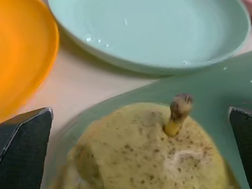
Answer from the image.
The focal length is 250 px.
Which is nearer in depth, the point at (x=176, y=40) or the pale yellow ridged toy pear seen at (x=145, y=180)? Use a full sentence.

The closer one is the pale yellow ridged toy pear seen at (x=145, y=180).

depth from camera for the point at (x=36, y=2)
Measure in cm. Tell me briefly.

The point at (x=36, y=2) sits about 22.9 centimeters away.

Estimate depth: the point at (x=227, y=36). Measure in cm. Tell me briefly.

24.9 centimeters or so.

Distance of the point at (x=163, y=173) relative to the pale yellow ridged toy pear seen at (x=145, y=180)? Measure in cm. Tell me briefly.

~0.6 centimeters

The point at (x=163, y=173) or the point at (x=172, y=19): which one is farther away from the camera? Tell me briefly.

The farther one is the point at (x=172, y=19).

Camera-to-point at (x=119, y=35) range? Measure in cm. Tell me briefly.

Roughly 23.6 centimeters from the viewpoint.

